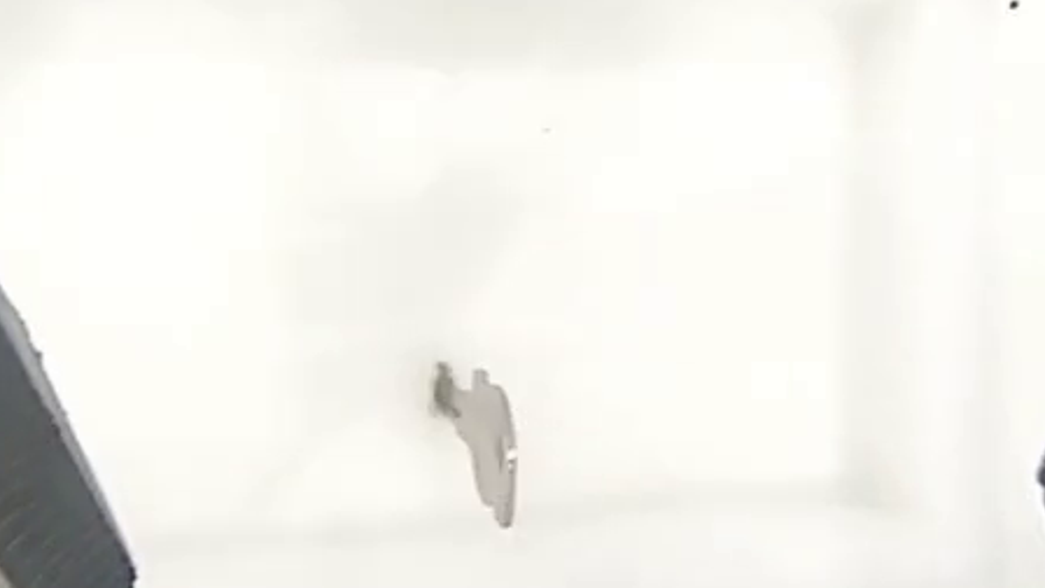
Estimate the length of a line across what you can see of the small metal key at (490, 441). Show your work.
True span: about 3.3 cm
Edges: (447, 362), (517, 491)
Apparent span = sqrt((517 - 447)^2 + (491 - 362)^2) = 147 px
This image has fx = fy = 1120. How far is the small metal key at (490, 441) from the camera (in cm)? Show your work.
Depth = focal length * true span / apparent span = 1120 * 3.3 / 147 = 25.1 cm
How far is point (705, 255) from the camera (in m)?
0.269
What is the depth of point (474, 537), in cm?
25.1
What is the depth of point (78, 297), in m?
0.230
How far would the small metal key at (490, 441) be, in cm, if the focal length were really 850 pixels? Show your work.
Depth = focal length * true span / apparent span = 850 * 3.3 / 147 = 19.1 cm
